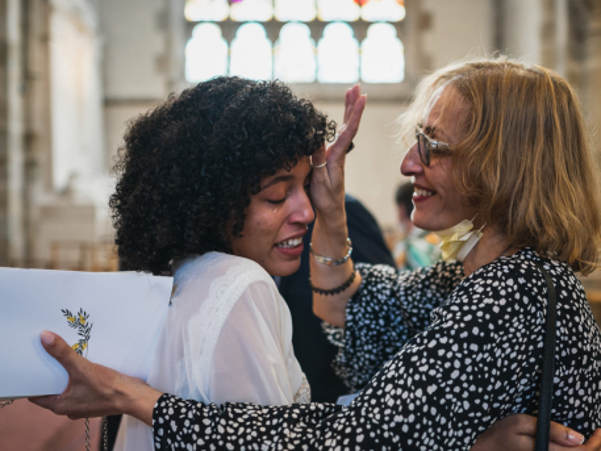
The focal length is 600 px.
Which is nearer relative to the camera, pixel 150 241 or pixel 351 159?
pixel 150 241

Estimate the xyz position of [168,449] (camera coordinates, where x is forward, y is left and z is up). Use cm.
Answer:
(89, 19, -32)

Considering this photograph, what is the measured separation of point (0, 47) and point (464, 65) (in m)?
7.05

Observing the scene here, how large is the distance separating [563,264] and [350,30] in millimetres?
9359

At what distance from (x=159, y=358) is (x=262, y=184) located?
334 mm

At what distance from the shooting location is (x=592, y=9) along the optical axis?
5944 millimetres

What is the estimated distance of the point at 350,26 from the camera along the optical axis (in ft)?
31.9

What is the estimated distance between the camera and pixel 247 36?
9890 mm

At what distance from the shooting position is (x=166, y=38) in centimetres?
980

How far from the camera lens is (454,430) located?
2.83 ft

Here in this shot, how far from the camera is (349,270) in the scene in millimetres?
1437

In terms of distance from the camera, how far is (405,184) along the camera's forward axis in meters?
3.22

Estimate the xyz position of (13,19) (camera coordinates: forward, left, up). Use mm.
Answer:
(7060, 3254, 2362)

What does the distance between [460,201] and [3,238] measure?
690 centimetres

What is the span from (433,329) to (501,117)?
40 centimetres

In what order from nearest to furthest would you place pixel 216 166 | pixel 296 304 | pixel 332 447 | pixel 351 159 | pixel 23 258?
pixel 332 447 < pixel 216 166 < pixel 296 304 < pixel 23 258 < pixel 351 159

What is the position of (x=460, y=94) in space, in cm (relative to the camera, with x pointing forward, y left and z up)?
(108, -30, 24)

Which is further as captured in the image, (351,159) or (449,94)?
(351,159)

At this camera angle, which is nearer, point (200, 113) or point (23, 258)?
point (200, 113)

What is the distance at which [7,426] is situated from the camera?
3.44 meters

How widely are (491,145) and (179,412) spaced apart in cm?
67

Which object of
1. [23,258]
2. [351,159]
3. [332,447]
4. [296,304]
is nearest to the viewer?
[332,447]

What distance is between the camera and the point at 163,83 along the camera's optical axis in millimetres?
9839
